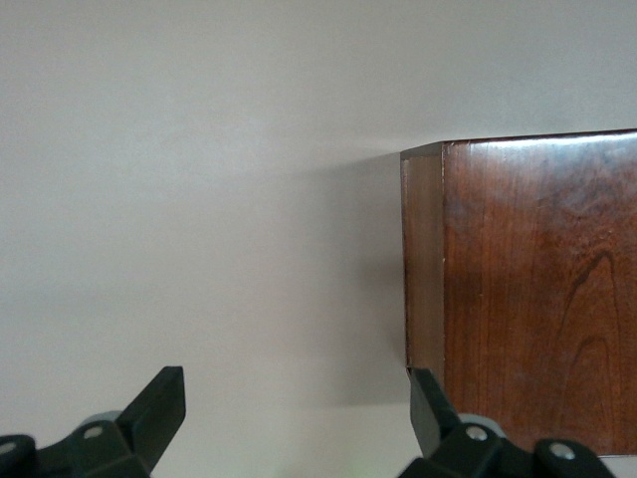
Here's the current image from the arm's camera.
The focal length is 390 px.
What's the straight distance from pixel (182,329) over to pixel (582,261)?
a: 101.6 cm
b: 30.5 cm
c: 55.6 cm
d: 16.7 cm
c
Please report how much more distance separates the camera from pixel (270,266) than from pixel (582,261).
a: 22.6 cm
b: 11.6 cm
a
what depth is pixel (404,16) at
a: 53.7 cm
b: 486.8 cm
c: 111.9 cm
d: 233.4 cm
a
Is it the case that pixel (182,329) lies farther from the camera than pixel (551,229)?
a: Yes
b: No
a
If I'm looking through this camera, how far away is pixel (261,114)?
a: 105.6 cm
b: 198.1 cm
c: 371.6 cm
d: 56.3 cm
d
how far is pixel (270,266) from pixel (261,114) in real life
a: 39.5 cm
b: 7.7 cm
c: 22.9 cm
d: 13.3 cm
c
